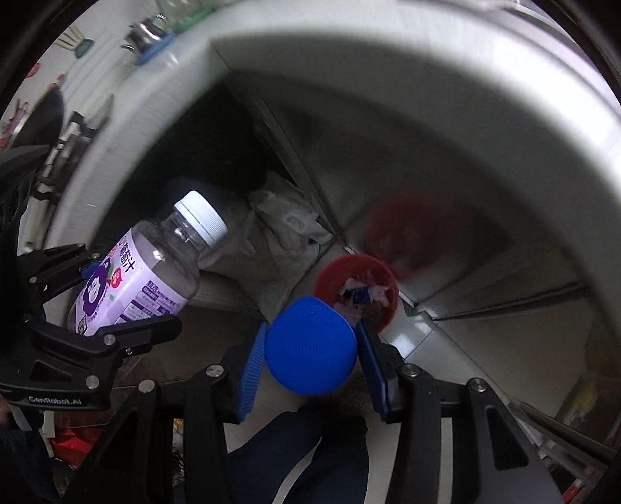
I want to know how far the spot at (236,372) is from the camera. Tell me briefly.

The estimated depth of the spot at (236,372) from the camera is 7.5 centimeters.

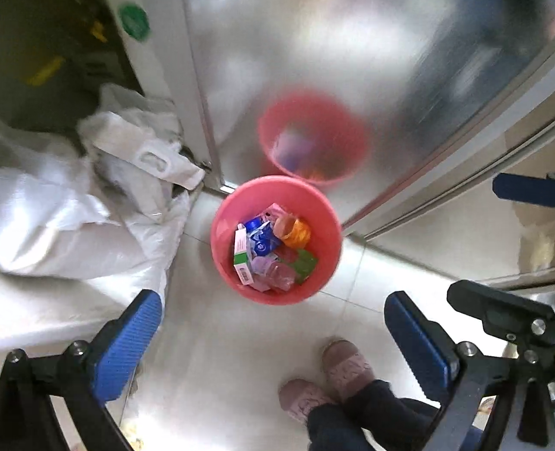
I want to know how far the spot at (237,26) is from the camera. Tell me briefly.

The estimated depth of the spot at (237,26) from the camera is 19.5 centimeters.

